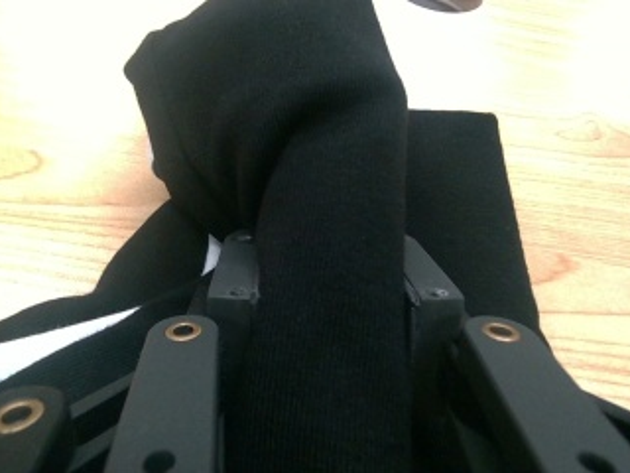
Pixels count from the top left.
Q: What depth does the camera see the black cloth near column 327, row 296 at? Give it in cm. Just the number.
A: 7.4
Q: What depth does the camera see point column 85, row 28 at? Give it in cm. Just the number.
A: 17.1
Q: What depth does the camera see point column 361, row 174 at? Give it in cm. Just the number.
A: 8.3
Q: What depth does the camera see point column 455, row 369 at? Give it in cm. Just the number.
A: 7.5
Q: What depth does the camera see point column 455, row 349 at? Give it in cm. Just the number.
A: 7.6
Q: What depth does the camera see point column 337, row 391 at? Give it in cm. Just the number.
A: 6.7
